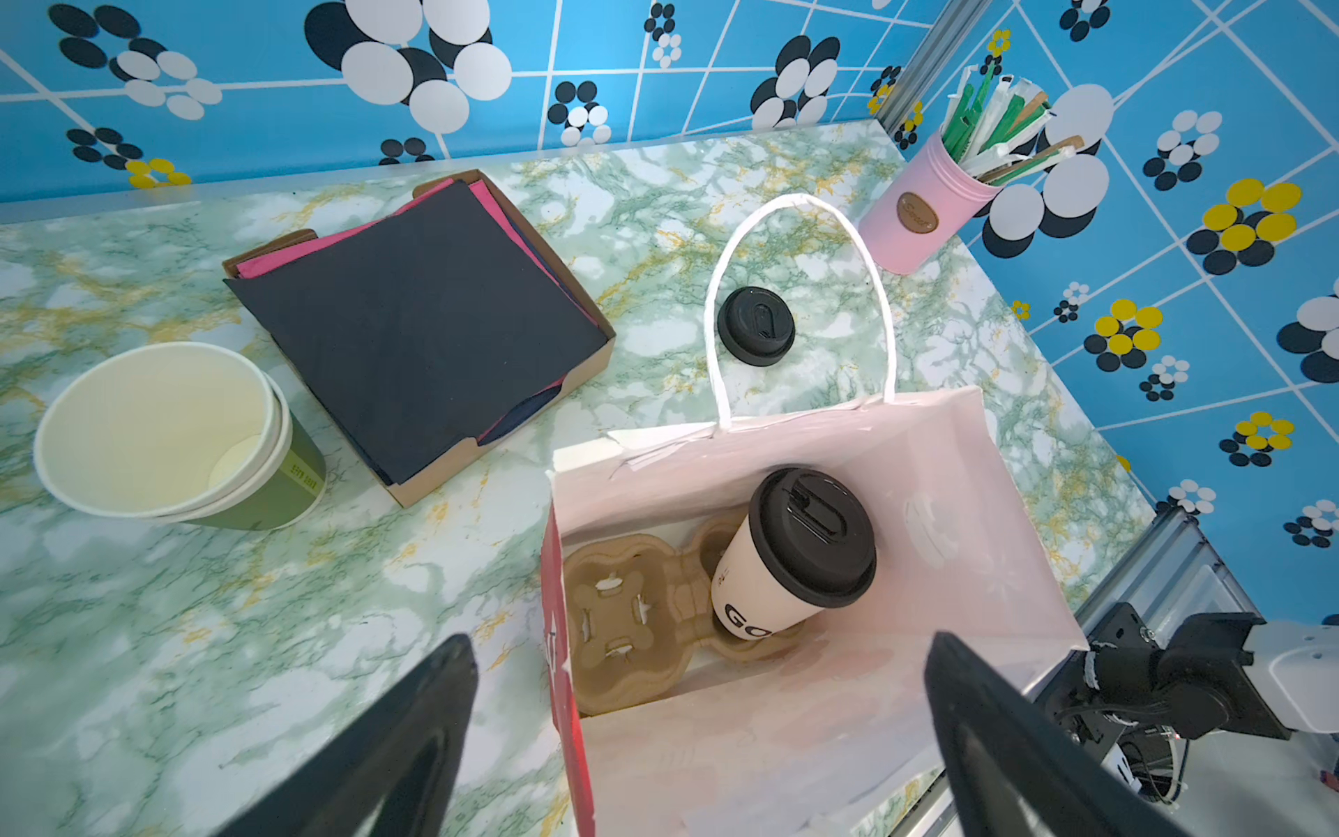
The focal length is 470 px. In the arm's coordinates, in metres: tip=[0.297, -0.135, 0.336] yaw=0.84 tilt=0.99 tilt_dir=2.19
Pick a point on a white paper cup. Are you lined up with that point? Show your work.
White paper cup: at (797, 562)
Where the gripper would land if lowered vertically: (563, 657)
Gap right in the image ~ 0.119 m
Gap up in the image ~ 0.047 m
Image right, in the arm's axes = (cos(yaw), sin(yaw)) = (cos(0.84), sin(0.84)) = (0.667, 0.745)
Image up, in the arm's axes = (-sin(yaw), cos(yaw)) = (-0.745, 0.667)
Move = gap right * image right + gap up * image up = 0.119 * (0.667, 0.745) + 0.047 * (-0.745, 0.667) = (0.044, 0.120) m
Goal = tip + move = (0.297, -0.135) + (0.044, 0.120) = (0.341, -0.015) m
Distance to move = sqrt(0.044**2 + 0.120**2) = 0.128 m
Lined up (within 0.02 m)? 0.128 >= 0.02, so no
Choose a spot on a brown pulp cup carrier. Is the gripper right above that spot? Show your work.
Brown pulp cup carrier: at (639, 588)
Where the gripper would land if lowered vertically: (563, 657)
Gap right in the image ~ 0.047 m
Gap up in the image ~ 0.043 m
Image right, in the arm's axes = (cos(yaw), sin(yaw)) = (cos(0.84), sin(0.84)) = (0.667, 0.745)
Image up, in the arm's axes = (-sin(yaw), cos(yaw)) = (-0.745, 0.667)
Move = gap right * image right + gap up * image up = 0.047 * (0.667, 0.745) + 0.043 * (-0.745, 0.667) = (-0.001, 0.064) m
Goal = tip + move = (0.297, -0.135) + (-0.001, 0.064) = (0.296, -0.071) m
Distance to move = sqrt((-0.001)**2 + 0.064**2) = 0.064 m
Lined up (within 0.02 m)? 0.064 >= 0.02, so no
